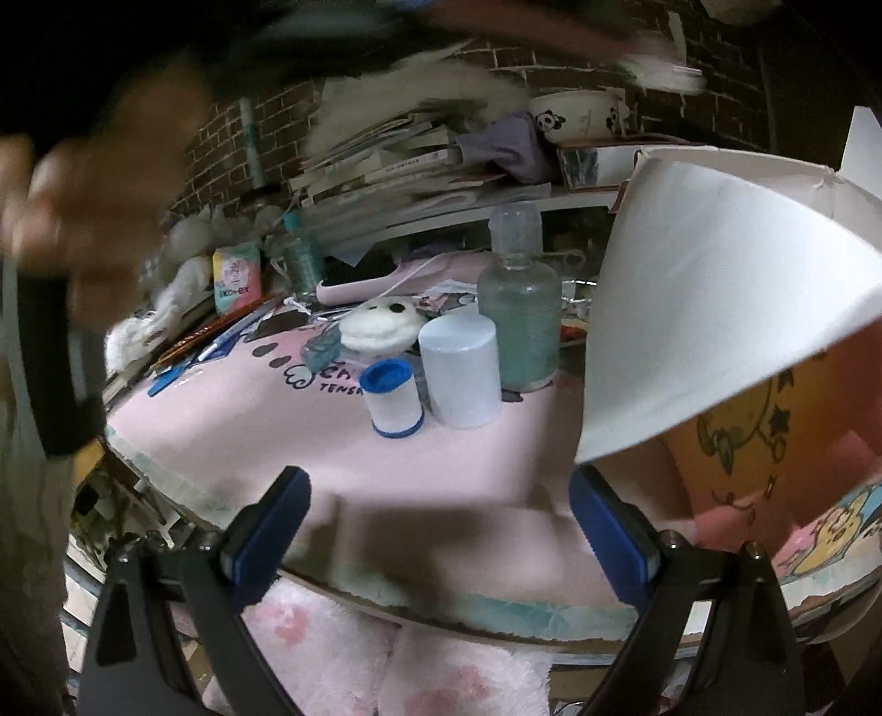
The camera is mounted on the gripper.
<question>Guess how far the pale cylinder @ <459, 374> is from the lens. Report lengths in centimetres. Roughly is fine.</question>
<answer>~17 cm.</answer>
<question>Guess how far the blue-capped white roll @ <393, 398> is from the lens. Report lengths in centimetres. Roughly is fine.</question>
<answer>~17 cm.</answer>
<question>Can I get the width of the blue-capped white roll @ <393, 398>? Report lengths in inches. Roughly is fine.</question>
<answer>~1 in.</answer>
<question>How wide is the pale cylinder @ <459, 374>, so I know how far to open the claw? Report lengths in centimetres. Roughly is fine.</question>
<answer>~4 cm.</answer>
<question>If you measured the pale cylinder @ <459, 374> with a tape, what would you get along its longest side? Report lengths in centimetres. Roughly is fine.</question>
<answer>~6 cm.</answer>
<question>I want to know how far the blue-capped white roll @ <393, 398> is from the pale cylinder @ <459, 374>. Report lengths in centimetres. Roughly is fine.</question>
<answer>~4 cm.</answer>
